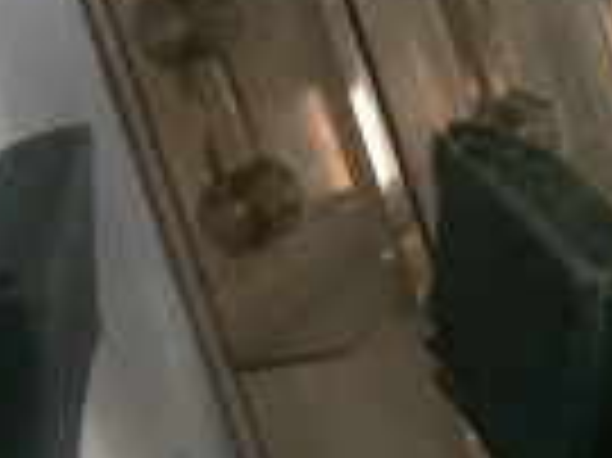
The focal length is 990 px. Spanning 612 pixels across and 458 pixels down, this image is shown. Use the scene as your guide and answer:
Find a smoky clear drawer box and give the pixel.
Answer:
(587,61)

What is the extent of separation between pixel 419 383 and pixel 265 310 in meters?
0.023

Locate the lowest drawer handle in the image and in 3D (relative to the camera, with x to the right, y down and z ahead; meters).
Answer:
(219, 115), at (-0.012, -0.015, 0.131)

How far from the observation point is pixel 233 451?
147mm

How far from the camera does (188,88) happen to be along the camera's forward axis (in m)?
0.131

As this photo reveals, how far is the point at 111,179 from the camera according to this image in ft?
0.439

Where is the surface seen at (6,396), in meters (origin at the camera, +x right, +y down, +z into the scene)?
(-0.022, 0.012, 0.071)

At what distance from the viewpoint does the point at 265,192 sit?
13.2cm

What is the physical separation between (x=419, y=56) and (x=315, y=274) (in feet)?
0.108

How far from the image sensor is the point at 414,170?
12.3 centimetres

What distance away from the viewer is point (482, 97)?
0.382 feet

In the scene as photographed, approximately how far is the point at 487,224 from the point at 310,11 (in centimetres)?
4.7

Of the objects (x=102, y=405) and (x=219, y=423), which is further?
(x=219, y=423)

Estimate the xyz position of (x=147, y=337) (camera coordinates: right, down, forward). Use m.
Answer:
(-0.022, 0.015, 0.135)

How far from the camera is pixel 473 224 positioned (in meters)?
0.090

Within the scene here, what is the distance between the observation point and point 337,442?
0.140 meters

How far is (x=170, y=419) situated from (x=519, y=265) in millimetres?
69
